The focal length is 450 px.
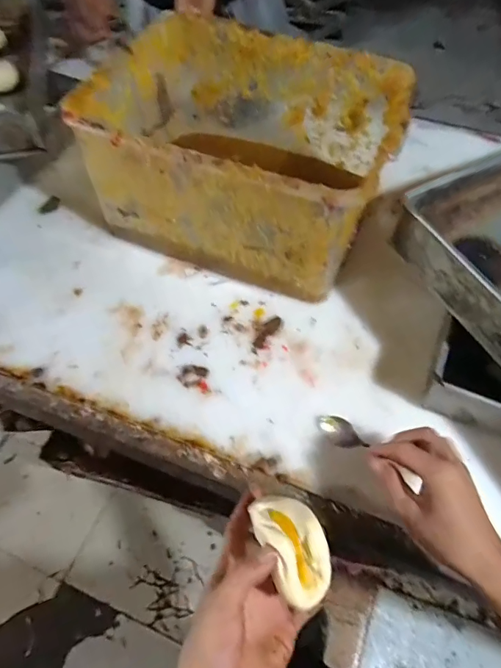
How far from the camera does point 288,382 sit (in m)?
0.54

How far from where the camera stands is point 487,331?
0.46 metres

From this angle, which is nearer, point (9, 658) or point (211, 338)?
point (211, 338)

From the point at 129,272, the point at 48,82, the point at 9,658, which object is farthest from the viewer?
the point at 9,658

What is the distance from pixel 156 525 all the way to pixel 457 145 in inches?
45.96

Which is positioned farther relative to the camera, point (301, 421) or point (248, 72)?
point (248, 72)

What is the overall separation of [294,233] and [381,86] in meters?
0.27

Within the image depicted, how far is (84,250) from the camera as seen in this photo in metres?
0.64

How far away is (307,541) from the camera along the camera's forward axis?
32.1 cm

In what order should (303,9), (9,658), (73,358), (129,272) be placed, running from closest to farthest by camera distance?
1. (73,358)
2. (129,272)
3. (9,658)
4. (303,9)

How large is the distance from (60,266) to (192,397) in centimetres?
28.1

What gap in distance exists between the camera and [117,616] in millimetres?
1174

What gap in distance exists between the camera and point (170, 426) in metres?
0.50

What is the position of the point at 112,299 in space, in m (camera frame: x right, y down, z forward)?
(-0.185, -0.046, 0.604)

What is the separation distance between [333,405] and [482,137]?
58.3cm

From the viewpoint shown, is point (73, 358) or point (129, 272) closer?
point (73, 358)

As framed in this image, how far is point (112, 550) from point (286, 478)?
3.170 feet

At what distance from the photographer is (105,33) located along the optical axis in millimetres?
837

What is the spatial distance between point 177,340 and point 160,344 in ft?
0.07

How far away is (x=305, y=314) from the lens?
0.59 meters

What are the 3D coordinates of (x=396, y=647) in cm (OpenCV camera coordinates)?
(36.7, 78.8, 113.0)

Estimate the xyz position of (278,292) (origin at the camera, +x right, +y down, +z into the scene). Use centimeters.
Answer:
(3.8, -5.6, 60.4)

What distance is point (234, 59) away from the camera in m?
0.65
